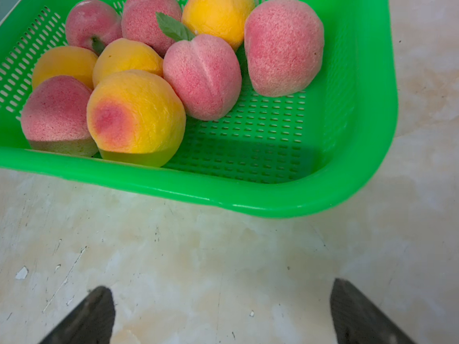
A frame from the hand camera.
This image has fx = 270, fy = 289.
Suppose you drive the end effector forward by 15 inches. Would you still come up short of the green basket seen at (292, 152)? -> no
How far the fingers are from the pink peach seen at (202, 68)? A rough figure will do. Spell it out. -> seven inches
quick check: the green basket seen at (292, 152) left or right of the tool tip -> right
